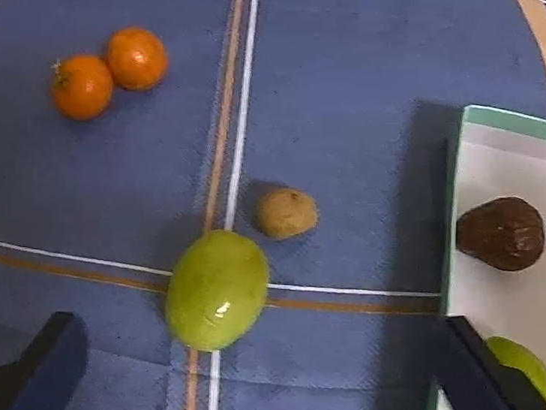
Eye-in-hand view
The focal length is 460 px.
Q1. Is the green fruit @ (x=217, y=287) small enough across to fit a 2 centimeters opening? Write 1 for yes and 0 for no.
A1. 0

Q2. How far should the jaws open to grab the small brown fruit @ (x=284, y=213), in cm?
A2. Approximately 2.9 centimeters.

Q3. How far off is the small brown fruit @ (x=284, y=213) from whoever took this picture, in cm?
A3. Approximately 20.0 centimeters.

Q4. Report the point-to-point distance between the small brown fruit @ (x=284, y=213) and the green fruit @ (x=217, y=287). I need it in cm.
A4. Approximately 4.7 centimeters.

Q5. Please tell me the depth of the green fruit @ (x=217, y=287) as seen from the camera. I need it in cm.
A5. Approximately 17.2 centimeters.

